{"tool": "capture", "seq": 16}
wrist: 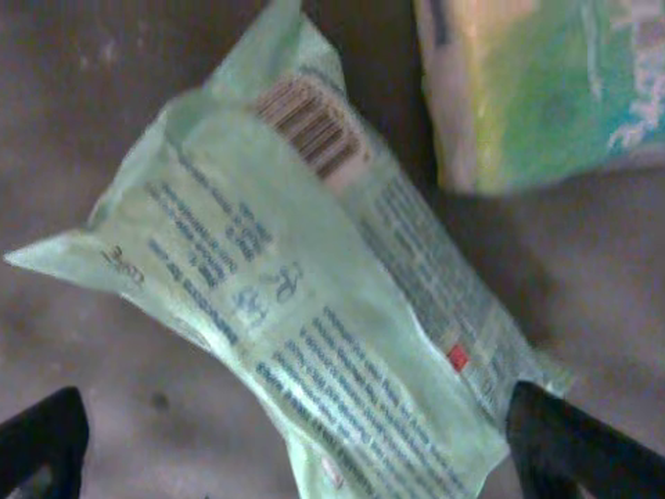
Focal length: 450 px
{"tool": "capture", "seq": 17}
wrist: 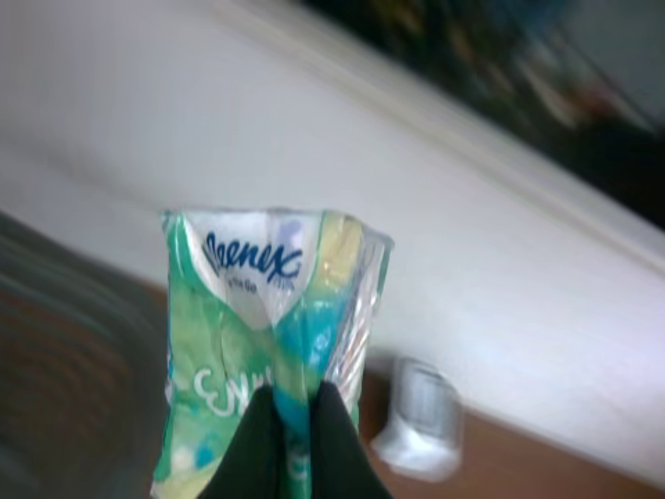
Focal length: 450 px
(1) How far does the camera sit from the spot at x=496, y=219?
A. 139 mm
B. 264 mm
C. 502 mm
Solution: C.
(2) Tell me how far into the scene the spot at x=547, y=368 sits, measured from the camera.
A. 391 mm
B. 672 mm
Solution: B.
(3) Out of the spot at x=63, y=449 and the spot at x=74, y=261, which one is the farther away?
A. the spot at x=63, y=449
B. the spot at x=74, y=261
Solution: B.
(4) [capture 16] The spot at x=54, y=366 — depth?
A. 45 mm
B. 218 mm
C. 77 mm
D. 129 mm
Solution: D.
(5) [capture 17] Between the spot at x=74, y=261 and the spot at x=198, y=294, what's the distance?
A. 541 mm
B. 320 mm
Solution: A.
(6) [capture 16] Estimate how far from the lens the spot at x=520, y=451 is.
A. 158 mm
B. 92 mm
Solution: B.
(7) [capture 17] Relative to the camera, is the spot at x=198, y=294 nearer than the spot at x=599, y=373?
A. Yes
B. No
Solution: A.
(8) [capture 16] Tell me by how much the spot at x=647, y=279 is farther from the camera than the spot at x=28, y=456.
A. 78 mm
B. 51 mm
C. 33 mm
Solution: A.
